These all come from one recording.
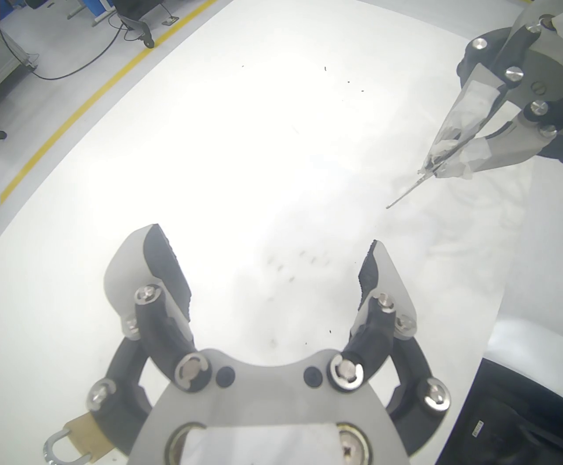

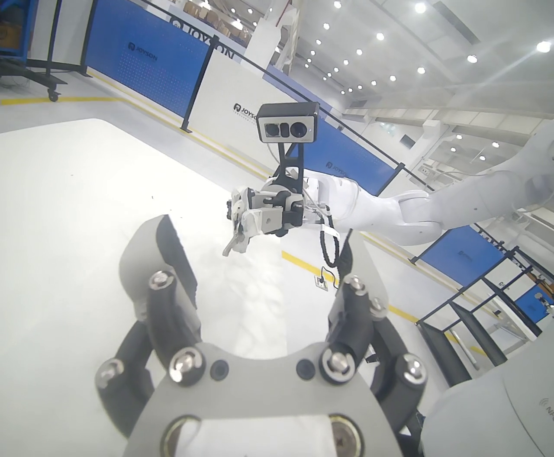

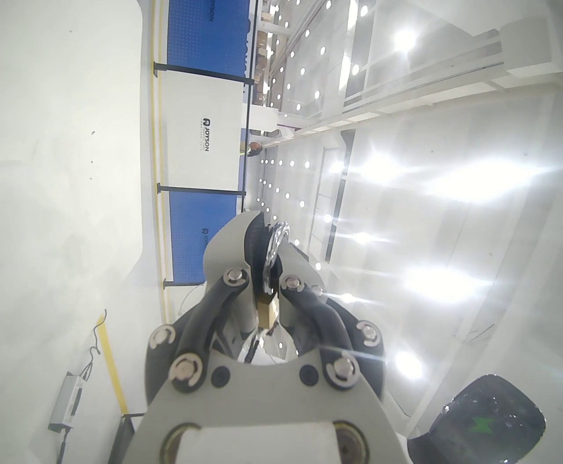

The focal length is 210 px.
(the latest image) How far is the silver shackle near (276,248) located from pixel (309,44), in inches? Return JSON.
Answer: {"answer_in": 285.9}
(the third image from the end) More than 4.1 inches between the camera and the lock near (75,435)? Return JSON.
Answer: {"answer": true}
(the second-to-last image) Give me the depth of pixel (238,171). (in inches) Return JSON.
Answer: {"answer_in": 109.3}
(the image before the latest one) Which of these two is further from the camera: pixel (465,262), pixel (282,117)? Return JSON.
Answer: {"answer": "pixel (465,262)"}
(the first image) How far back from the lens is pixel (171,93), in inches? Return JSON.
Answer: {"answer_in": 13.1}
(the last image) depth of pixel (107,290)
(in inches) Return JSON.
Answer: {"answer_in": 15.7}
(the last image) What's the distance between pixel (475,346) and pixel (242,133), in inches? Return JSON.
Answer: {"answer_in": 146.7}
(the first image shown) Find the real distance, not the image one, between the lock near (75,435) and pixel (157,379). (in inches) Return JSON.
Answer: {"answer_in": 3.4}
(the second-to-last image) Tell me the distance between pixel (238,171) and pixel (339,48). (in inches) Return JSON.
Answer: {"answer_in": 186.8}
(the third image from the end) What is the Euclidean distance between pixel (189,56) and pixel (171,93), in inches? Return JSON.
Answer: {"answer_in": 3.6}
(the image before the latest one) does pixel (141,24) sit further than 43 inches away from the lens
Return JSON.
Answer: {"answer": true}
